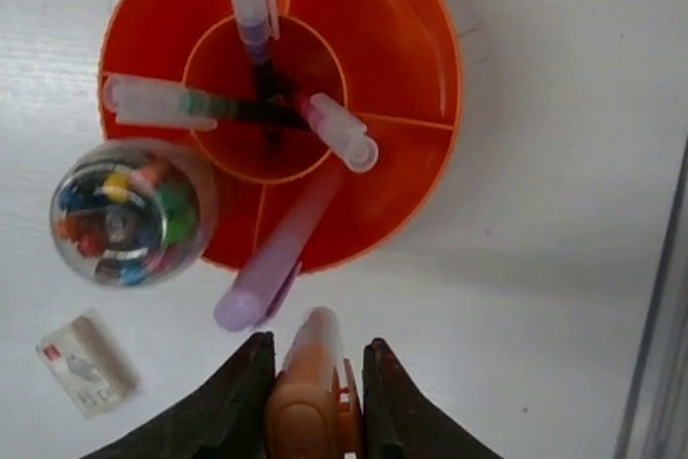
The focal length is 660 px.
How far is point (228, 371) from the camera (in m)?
0.120
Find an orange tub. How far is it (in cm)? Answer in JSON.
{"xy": [369, 36], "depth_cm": 32.0}
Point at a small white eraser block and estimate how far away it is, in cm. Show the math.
Location: (79, 354)
Opposite edges: (63, 329), (115, 407)
Size in pixels = √((115 - 63)² + (407 - 329)²) = 94 px
Actual size ≈ 5.5 cm
Depth = focal length · actual size / size in pixels = 660 · 5.5 / 94 = 38.6 cm
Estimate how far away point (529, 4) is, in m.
0.336
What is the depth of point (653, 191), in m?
0.353
